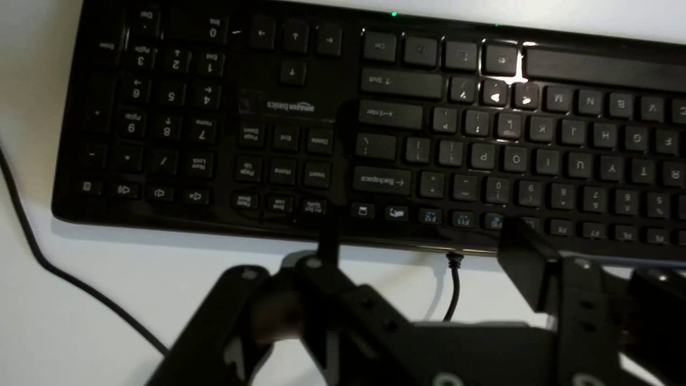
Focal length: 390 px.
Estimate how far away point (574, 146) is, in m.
0.229
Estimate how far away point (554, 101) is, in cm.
22.8
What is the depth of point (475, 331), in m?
0.095
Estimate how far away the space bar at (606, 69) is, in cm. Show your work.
Real size ≈ 1.6 cm
Opposite edges: (605, 84), (607, 57)
Size in the image = √((607 − 605)² + (84 − 57)²) = 27 px
Depth = focal length × real size / size in the image = 390 × 1.6 / 27 = 23.1 cm
